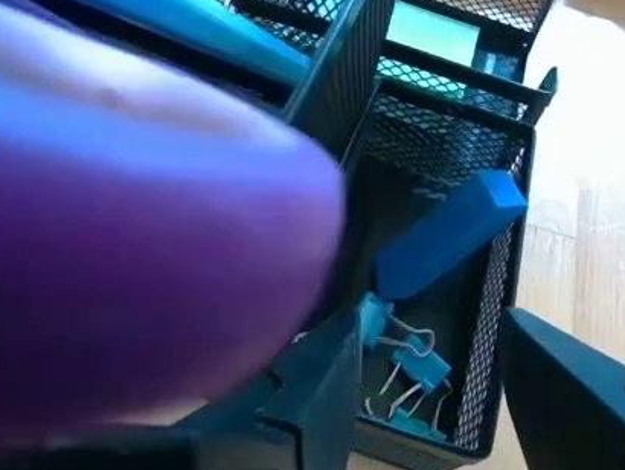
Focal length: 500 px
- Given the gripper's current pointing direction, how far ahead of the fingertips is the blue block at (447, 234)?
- Approx. 0.04 m.
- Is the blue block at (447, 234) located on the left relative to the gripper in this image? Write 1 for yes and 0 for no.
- 0
